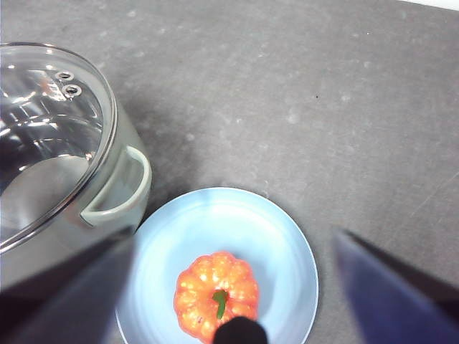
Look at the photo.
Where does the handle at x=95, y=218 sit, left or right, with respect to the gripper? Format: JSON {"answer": "left"}
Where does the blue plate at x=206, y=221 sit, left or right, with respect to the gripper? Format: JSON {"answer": "left"}
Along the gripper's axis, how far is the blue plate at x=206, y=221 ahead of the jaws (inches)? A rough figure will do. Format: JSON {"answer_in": 8}
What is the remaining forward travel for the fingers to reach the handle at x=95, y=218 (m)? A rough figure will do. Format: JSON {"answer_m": 0.11}
